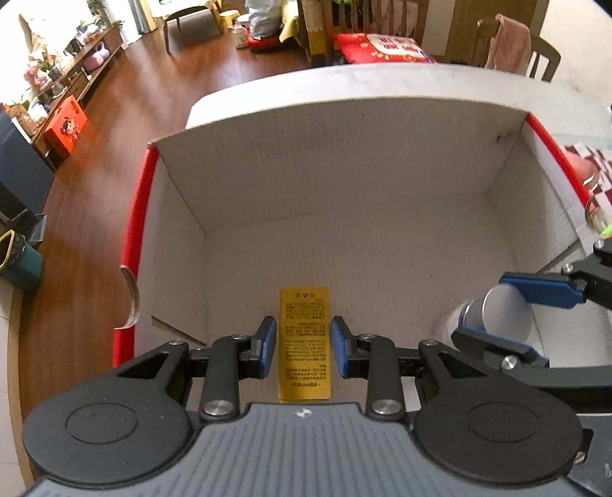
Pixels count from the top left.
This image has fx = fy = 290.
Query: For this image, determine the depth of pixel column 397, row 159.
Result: 0.198 meters
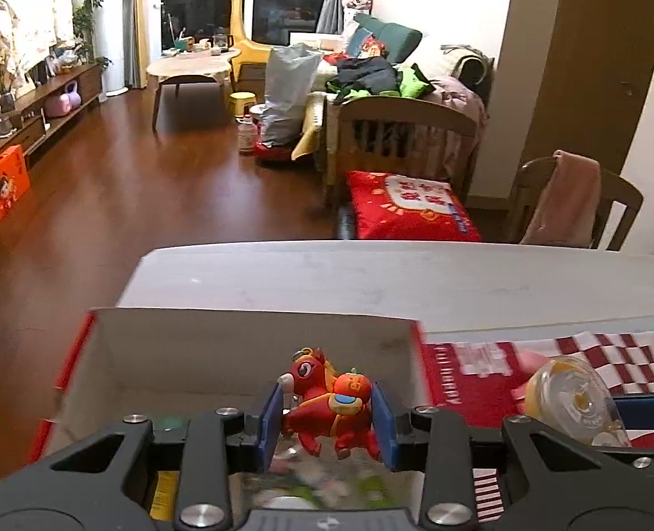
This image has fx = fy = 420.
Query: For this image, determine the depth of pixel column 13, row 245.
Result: 1.759 meters
